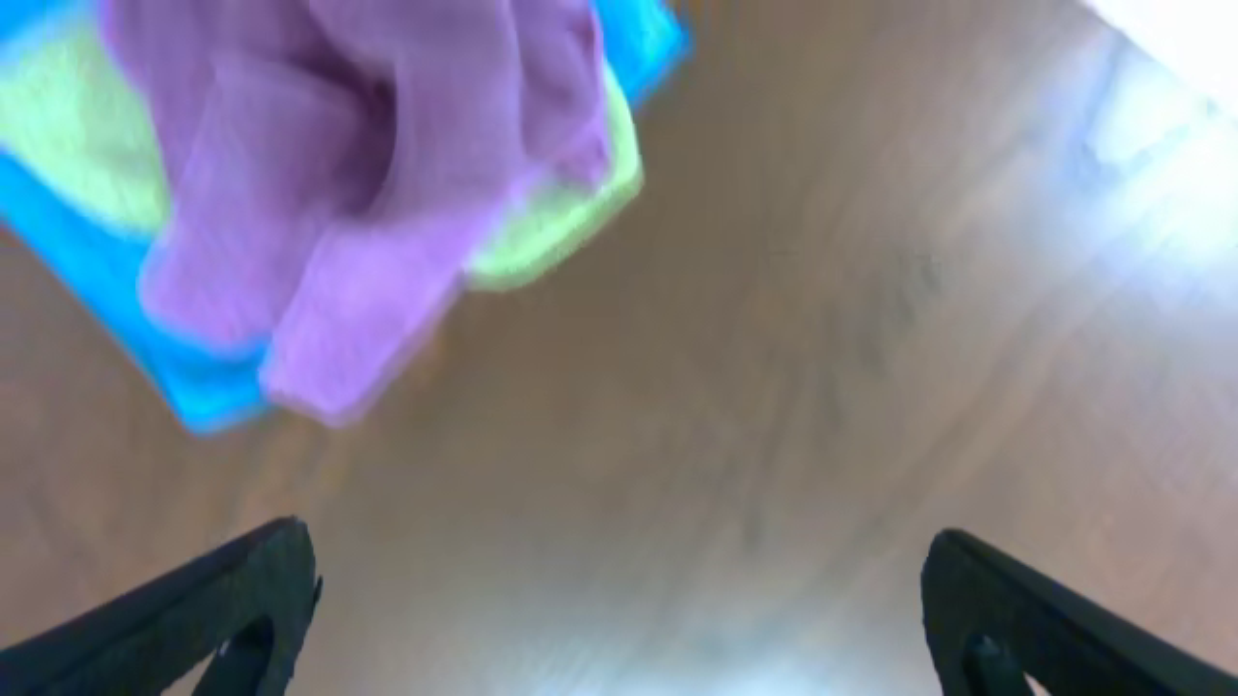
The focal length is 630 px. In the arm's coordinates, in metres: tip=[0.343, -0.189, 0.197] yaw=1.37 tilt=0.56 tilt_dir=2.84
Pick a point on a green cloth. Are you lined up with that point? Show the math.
Green cloth: at (552, 213)
Spot straight below the gripper: (588, 476)
Offset right in the picture ≈ -0.019 m
Offset up in the picture ≈ 0.122 m
Picture right, in the arm's axes = (cos(yaw), sin(yaw)) = (cos(1.37), sin(1.37)) = (0.199, 0.980)
Picture up, in the arm's axes = (-sin(yaw), cos(yaw)) = (-0.980, 0.199)
Move = offset right × picture right + offset up × picture up = -0.019 × (0.199, 0.980) + 0.122 × (-0.980, 0.199) = (-0.123, 0.006) m
Goal = tip + move = (0.343, -0.189) + (-0.123, 0.006) = (0.220, -0.183) m
Length of the move = √((-0.123)² + 0.006²) = 0.123 m
Lined up (within 0.02 m)? 0.123 ≥ 0.02, so no
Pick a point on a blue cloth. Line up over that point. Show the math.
Blue cloth: at (194, 377)
Spot straight below the gripper: (588, 476)
Offset right in the picture ≈ -0.183 m
Offset up in the picture ≈ 0.044 m
Picture right, in the arm's axes = (cos(yaw), sin(yaw)) = (cos(1.37), sin(1.37)) = (0.199, 0.980)
Picture up, in the arm's axes = (-sin(yaw), cos(yaw)) = (-0.980, 0.199)
Move = offset right × picture right + offset up × picture up = -0.183 × (0.199, 0.980) + 0.044 × (-0.980, 0.199) = (-0.080, -0.171) m
Goal = tip + move = (0.343, -0.189) + (-0.080, -0.171) = (0.263, -0.360) m
Length of the move = √((-0.080)² + (-0.171)²) = 0.189 m
Lined up before the move (within 0.02 m)? 0.189 ≥ 0.02, so no
